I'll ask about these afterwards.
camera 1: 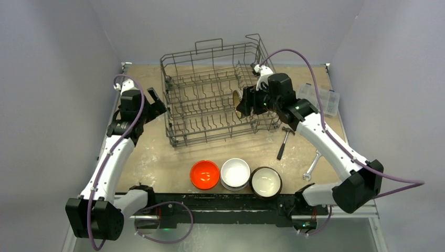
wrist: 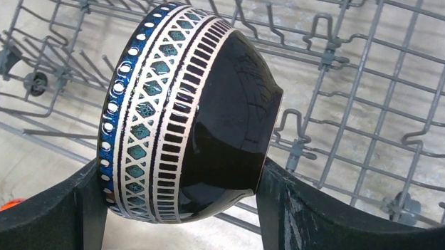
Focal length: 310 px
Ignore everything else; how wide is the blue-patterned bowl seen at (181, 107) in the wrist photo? around 6.6 centimeters
